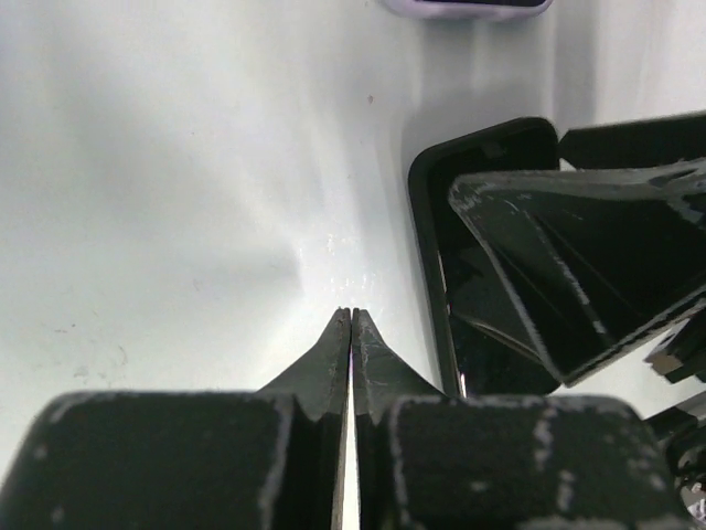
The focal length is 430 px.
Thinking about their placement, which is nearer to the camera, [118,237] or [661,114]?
[118,237]

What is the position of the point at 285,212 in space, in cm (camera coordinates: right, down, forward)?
(-2.7, -1.8, 16.4)

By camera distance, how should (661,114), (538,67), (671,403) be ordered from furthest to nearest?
(671,403), (661,114), (538,67)

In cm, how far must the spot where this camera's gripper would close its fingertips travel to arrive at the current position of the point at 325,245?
3.6

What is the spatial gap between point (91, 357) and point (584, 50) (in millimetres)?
243

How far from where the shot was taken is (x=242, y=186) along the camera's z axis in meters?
0.155

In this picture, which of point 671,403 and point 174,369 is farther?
point 671,403

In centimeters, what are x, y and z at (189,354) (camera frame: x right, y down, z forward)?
(-6.4, 3.6, 16.5)

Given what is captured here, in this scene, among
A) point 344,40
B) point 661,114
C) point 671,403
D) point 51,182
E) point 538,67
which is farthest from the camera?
point 671,403

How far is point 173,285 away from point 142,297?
11mm

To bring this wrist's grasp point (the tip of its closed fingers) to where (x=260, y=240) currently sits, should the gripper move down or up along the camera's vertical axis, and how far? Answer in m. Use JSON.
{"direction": "up", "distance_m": 0.025}

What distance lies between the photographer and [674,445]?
1.072 ft

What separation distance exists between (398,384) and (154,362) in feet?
0.378

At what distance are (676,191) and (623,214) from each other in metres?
0.015

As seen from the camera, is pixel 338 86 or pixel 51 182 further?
pixel 338 86

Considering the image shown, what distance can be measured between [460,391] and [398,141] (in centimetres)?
12.4

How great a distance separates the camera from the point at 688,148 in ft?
0.538

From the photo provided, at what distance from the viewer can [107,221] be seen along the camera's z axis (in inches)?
5.57

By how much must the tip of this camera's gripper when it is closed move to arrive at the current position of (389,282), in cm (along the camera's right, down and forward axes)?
(1.7, -0.8, 4.1)

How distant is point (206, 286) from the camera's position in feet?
0.526

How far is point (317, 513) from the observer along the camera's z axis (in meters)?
0.061

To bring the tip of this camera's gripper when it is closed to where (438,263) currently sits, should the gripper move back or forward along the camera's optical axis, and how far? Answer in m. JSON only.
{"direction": "forward", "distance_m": 0.036}

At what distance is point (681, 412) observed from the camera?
0.325 meters

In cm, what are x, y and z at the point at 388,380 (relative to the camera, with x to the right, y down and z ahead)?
(0.7, 2.4, 8.5)

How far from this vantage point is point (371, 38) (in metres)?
0.159

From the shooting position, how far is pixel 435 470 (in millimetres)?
30

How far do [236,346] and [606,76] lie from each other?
211 millimetres
